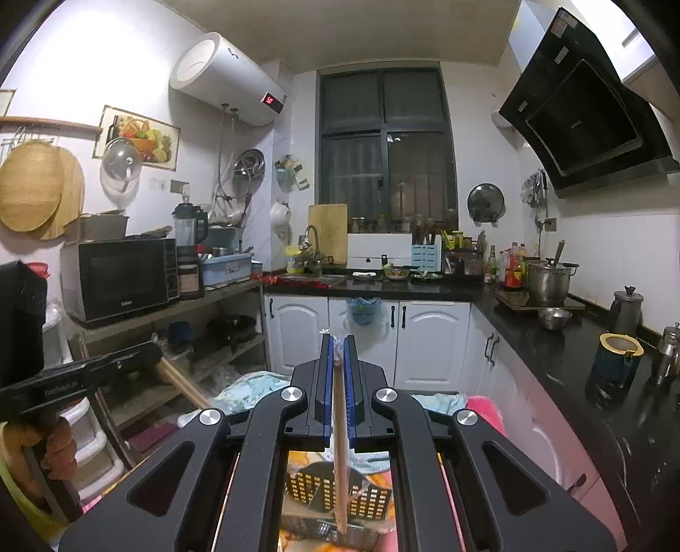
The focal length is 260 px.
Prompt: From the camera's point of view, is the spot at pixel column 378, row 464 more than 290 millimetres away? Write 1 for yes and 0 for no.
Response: 1

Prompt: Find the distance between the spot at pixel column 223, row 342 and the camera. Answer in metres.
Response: 1.433 metres.

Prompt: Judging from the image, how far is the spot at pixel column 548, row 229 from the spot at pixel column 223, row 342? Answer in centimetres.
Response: 213.1 centimetres.

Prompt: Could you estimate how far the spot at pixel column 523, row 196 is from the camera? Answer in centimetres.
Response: 148.1 centimetres.

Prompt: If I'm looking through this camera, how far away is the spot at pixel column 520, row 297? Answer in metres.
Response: 0.969 metres.

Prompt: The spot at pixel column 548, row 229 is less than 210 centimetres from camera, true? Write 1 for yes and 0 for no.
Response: 1

